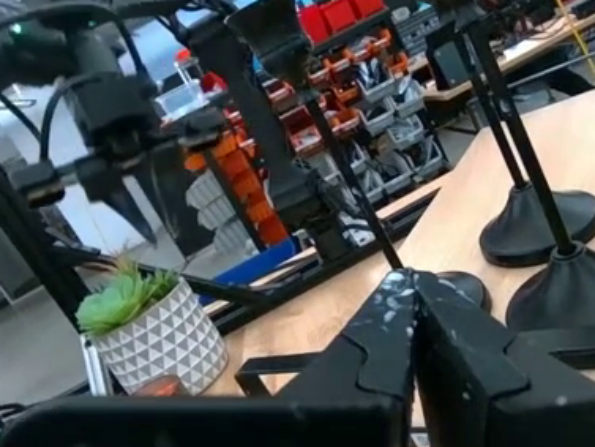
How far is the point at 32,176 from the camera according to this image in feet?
1.475

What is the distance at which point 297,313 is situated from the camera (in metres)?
0.737

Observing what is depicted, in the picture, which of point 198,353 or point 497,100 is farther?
point 198,353

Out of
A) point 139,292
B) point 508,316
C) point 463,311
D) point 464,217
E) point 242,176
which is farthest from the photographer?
point 242,176

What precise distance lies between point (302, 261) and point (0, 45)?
57.3 cm

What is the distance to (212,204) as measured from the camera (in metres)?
3.105

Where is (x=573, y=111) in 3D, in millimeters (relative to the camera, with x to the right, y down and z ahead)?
(252, -102, 435)

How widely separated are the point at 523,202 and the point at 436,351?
0.728ft

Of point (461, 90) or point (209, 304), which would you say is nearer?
point (209, 304)

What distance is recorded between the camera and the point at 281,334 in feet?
2.315

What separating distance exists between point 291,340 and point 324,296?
0.100 meters

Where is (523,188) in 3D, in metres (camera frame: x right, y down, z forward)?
(0.129, -0.020, 0.278)

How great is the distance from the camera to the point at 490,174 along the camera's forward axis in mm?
407

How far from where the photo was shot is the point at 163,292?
0.672 metres

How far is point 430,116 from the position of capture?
2484mm

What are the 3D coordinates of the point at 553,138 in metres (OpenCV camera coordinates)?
(0.215, -0.071, 0.404)

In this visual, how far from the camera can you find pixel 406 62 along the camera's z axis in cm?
247.9

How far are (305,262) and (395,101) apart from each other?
5.797 ft

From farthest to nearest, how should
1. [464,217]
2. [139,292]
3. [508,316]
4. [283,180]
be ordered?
[283,180] → [139,292] → [464,217] → [508,316]

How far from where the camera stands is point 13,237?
740 millimetres

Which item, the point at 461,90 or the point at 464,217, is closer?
the point at 464,217

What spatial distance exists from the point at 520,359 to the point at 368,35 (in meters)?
2.528

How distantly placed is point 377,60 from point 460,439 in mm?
2509
